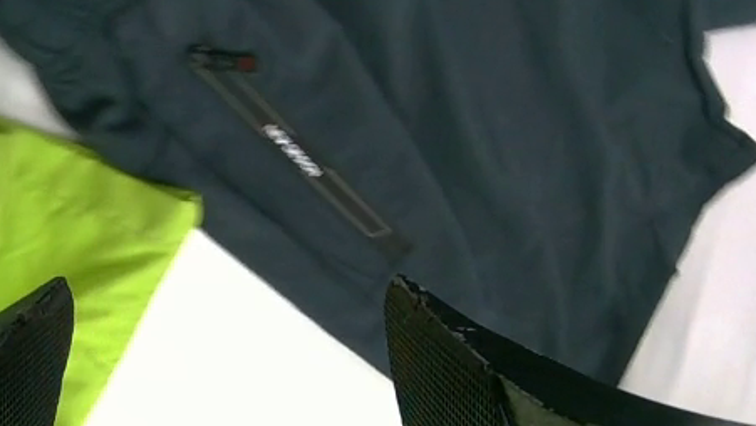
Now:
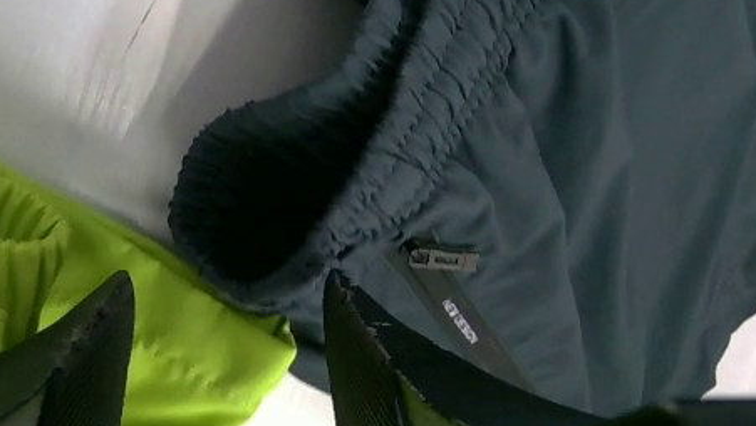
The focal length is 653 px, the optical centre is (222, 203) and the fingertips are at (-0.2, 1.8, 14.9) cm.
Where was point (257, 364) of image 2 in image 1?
[168, 214]
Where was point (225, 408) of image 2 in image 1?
[153, 248]
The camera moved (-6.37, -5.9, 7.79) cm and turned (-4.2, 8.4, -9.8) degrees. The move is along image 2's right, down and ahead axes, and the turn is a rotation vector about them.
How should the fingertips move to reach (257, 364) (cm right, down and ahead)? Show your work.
Same point in image 1: (168, 214)
Lens distortion: small
Corrected for the turn = (168, 214) rotated by (4.2, -8.4, 9.8) degrees = (73, 148)
Parallax in y = 148 - 364 = -216 px
Pixels from centre = 148 - 203 = -55 px
Depth = (focal length × move down - pixels from centre × move ahead) / parallax = (653 × (-5.9) - (-55) × 7.79) / (-216) = (-3852.7 - (-428.45)) / (-216) = -3424.25 / (-216) = 15.9 cm
Right of the camera = (x - centre x) × depth / focal length = (257 - 222) × 15.9 / 653 = 0.9 cm
Down from the camera = (y - centre y) × depth / focal length = (364 - 203) × 15.9 / 653 = 3.9 cm
From the fingertips = (right, down, depth) - fingertips = (0.9, 3.9, 15.9) - (-0.2, 1.8, 14.9) = (1.1, 2.1, 1.0) cm
Is that point where the fingertips would close? no
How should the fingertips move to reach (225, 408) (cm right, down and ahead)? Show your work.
Same point in image 1: (153, 248)
Lens distortion: small
Corrected for the turn = (153, 248) rotated by (4.2, -8.4, 9.8) degrees = (52, 180)
Parallax in y = 180 - 408 = -228 px
Pixels from centre = 180 - 203 = -23 px
Depth = (focal length × move down - pixels from centre × move ahead) / parallax = (653 × (-5.9) - (-23) × 7.79) / (-228) = (-3852.7 - (-179.17)) / (-228) = -3673.53 / (-228) = 16.1 cm
Right of the camera = (x - centre x) × depth / focal length = (225 - 222) × 16.1 / 653 = 0.1 cm
Down from the camera = (y - centre y) × depth / focal length = (408 - 203) × 16.1 / 653 = 5.1 cm
From the fingertips = (right, down, depth) - fingertips = (0.1, 5.1, 16.1) - (-0.2, 1.8, 14.9) = (0.3, 3.3, 1.2) cm
Is that point where the fingertips would close? no
